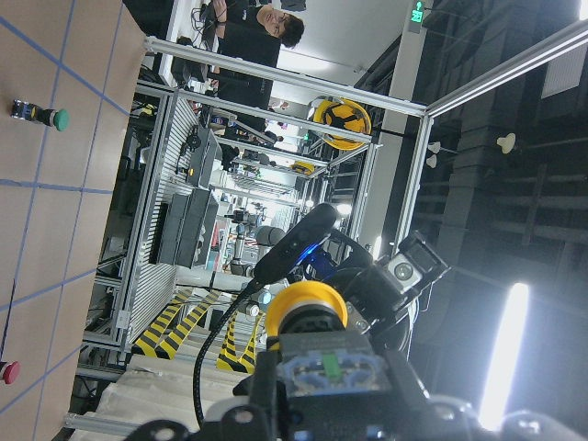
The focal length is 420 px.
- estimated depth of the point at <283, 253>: 329 mm
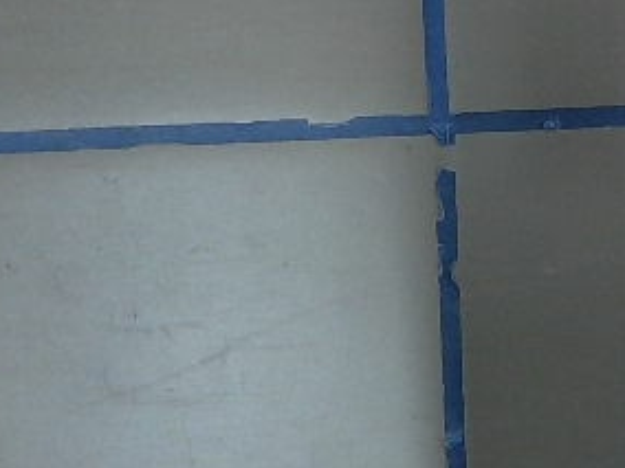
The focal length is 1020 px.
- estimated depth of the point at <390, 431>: 506 mm
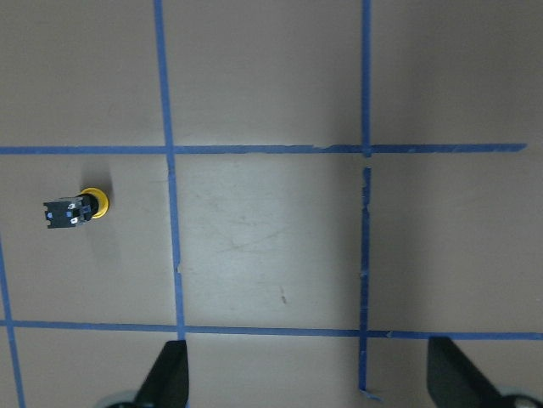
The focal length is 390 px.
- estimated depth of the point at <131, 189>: 481 mm
